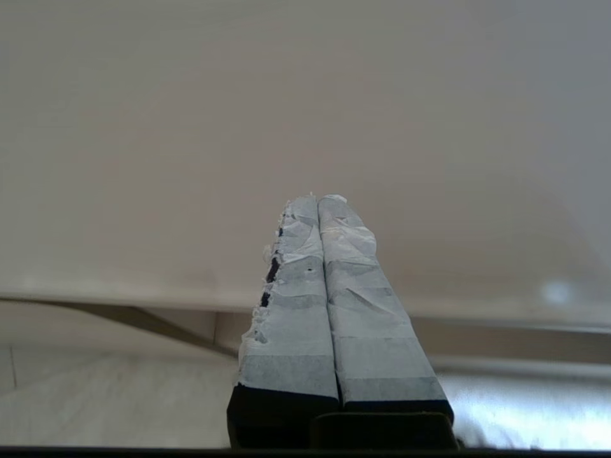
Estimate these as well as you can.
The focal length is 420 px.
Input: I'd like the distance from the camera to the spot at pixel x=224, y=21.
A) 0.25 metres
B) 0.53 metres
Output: A
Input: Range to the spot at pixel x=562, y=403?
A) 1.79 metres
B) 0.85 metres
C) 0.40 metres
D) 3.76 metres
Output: B
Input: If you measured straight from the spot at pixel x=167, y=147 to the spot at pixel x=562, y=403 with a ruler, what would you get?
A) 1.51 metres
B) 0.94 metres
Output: B
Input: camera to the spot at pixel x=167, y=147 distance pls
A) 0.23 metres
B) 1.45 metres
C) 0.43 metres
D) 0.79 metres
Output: A
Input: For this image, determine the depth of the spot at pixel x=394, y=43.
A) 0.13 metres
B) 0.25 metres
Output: B
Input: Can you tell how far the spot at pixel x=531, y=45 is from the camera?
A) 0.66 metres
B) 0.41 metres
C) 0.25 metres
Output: C
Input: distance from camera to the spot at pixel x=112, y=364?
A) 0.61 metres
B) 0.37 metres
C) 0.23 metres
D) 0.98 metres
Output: D
